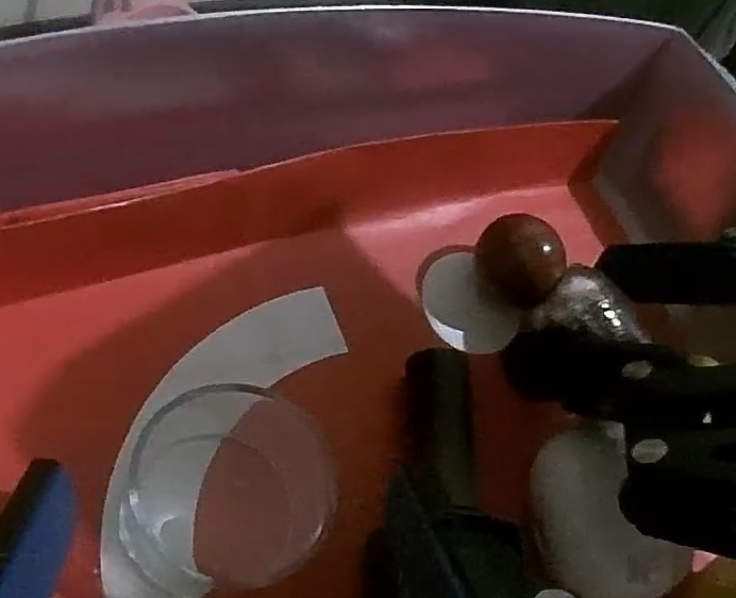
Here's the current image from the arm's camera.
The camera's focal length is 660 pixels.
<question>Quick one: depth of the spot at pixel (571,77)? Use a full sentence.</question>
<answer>Judging by eye, the spot at pixel (571,77) is 0.196 m from the camera.</answer>
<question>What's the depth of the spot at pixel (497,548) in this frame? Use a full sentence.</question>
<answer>The distance from the camera to the spot at pixel (497,548) comes out to 0.089 m.</answer>
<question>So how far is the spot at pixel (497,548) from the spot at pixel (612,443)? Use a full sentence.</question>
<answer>The direct distance between the spot at pixel (497,548) and the spot at pixel (612,443) works out to 0.081 m.</answer>
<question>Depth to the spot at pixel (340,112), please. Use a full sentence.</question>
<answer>In this image, the depth of the spot at pixel (340,112) is roughly 0.161 m.</answer>
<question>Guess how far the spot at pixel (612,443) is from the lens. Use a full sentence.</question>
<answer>The photo places the spot at pixel (612,443) at a depth of 0.157 m.</answer>
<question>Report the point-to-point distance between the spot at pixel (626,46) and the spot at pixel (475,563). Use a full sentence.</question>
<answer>Measured point to point, the spot at pixel (626,46) and the spot at pixel (475,563) are 0.179 m apart.</answer>
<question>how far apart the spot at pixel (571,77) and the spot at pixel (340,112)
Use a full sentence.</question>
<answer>The Euclidean distance from the spot at pixel (571,77) to the spot at pixel (340,112) measures 0.084 m.</answer>
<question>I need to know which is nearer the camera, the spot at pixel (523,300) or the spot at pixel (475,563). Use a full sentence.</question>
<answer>Of the spot at pixel (523,300) and the spot at pixel (475,563), the lower depth value goes to the spot at pixel (475,563).</answer>
